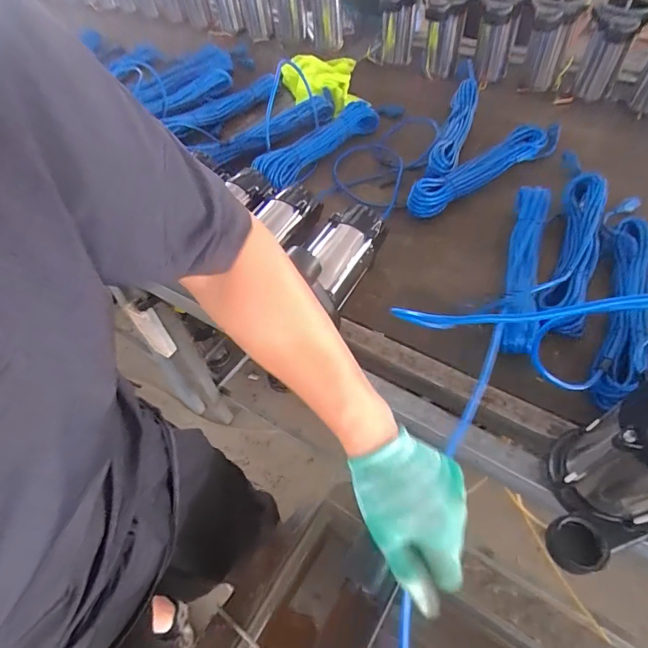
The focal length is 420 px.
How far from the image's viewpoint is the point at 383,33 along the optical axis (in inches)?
42.09

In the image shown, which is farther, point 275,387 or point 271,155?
point 275,387

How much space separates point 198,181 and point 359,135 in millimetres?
763

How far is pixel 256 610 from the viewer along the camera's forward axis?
1.494 ft

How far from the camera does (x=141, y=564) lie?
0.41 metres

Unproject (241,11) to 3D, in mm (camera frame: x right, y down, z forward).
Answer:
(-253, -956, 1269)

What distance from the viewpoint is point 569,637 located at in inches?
16.72

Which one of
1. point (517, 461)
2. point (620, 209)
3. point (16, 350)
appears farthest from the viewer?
point (620, 209)

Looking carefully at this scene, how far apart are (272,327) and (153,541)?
0.863ft

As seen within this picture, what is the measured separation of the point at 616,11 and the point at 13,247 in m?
1.17

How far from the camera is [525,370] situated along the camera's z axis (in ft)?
2.10

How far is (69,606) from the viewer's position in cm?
32.5

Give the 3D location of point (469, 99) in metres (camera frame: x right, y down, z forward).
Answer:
(0.313, -0.482, 0.891)

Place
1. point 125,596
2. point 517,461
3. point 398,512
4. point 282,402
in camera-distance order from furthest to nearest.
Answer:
point 282,402
point 517,461
point 125,596
point 398,512

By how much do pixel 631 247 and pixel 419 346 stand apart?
1.275 feet

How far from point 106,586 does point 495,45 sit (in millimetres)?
1313

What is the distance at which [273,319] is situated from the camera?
37.5cm

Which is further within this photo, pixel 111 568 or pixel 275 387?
pixel 275 387

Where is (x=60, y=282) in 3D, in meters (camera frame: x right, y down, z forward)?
(-0.144, -0.023, 0.227)

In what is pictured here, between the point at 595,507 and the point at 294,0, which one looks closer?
the point at 595,507

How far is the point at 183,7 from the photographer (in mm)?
1325

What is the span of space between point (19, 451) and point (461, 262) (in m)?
0.71

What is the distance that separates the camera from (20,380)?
0.21 m
